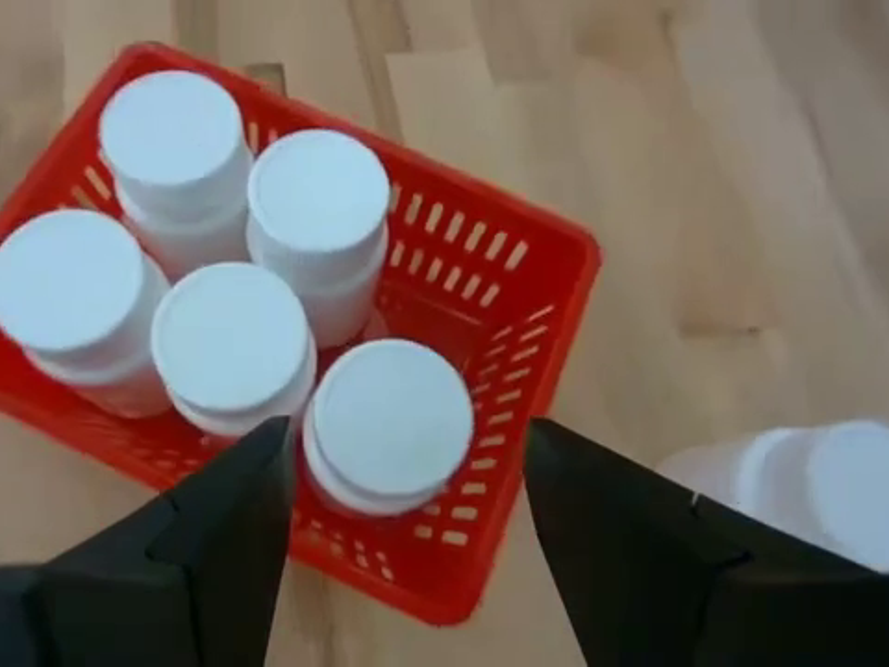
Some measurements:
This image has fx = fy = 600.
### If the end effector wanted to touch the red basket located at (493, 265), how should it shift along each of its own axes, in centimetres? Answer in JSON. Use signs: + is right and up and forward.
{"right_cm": 3.2, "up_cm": 1.3, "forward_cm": 8.9}

